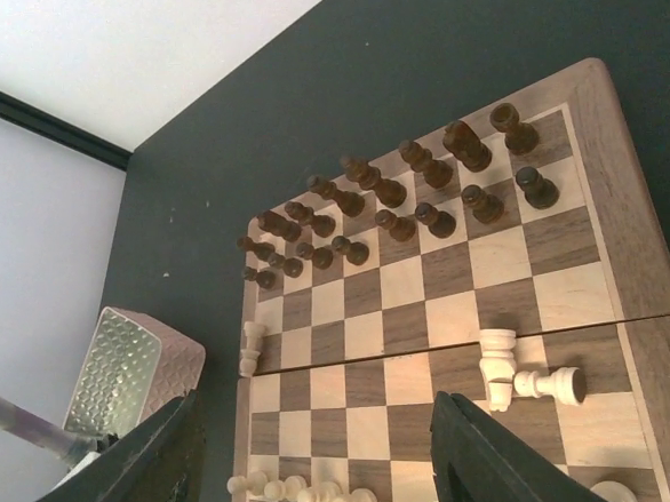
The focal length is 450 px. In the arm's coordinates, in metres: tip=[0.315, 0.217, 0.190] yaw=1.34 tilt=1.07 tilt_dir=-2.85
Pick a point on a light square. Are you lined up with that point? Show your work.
Light square: at (368, 443)
Spot straight below the gripper: (550, 441)
Error right in the picture: about -0.101 m
Error up in the picture: about 0.001 m
Picture right, in the arm's axes = (cos(yaw), sin(yaw)) = (cos(1.34), sin(1.34)) = (0.229, 0.973)
Picture up, in the arm's axes = (-sin(yaw), cos(yaw)) = (-0.973, 0.229)
Move = error right * picture right + error up * picture up = -0.101 * (0.229, 0.973) + 0.001 * (-0.973, 0.229) = (-0.024, -0.098) m
Goal = tip + move = (0.315, 0.217) + (-0.024, -0.098) = (0.291, 0.119) m
Distance to move = sqrt((-0.024)^2 + (-0.098)^2) = 0.101 m
Lined up (within 0.02 m)? 0.101 >= 0.02, so no
